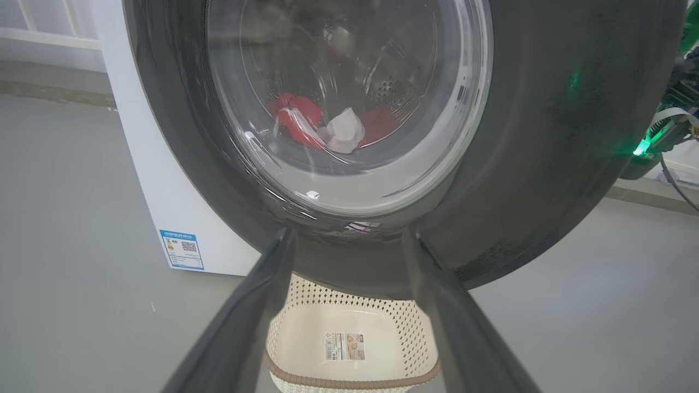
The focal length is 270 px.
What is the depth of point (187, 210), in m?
0.450
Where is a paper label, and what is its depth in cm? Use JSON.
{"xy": [343, 344], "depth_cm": 51.1}
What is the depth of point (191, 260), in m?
0.532
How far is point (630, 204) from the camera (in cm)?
126.9
